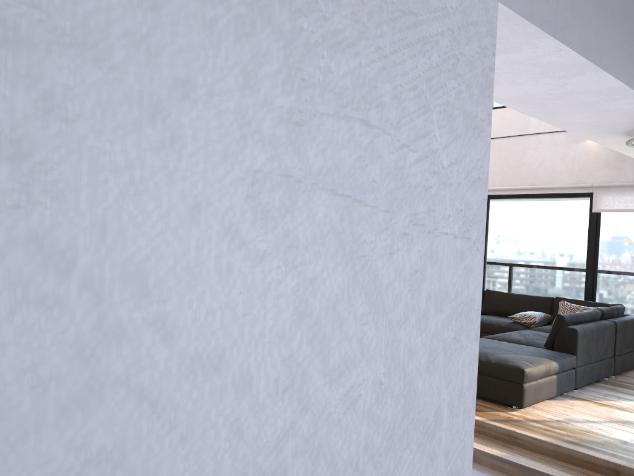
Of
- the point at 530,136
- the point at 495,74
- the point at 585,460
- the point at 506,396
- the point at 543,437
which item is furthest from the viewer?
the point at 530,136

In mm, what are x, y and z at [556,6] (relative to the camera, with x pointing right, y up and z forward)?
(861, 863, 1976)

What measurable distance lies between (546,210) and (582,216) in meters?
0.49

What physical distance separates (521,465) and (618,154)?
4813 mm

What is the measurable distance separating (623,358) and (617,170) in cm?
241

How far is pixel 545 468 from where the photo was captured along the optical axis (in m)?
3.48

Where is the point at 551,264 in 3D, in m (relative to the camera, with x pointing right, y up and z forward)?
(3.19, -0.24, 7.48)

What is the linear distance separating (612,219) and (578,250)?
565 mm

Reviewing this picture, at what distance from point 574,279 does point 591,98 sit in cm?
509

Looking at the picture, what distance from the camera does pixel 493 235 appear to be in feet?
26.6

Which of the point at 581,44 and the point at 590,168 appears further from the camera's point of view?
the point at 590,168

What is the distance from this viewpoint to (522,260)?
7.78 m

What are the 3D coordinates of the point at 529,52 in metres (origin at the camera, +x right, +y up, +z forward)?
(0.82, 0.75, 2.13)

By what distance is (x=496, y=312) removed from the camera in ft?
24.1

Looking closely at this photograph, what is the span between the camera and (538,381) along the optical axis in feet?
14.7

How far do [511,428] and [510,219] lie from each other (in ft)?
15.0

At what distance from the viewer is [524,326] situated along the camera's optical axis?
21.4ft

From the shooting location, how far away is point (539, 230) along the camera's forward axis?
7.61 meters

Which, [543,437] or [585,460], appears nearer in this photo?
[585,460]

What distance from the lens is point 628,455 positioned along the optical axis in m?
3.51

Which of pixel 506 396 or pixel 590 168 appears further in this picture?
pixel 590 168

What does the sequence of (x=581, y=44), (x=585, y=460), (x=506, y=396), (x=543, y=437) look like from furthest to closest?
(x=506, y=396), (x=543, y=437), (x=585, y=460), (x=581, y=44)

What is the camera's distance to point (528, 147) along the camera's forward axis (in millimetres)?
7671
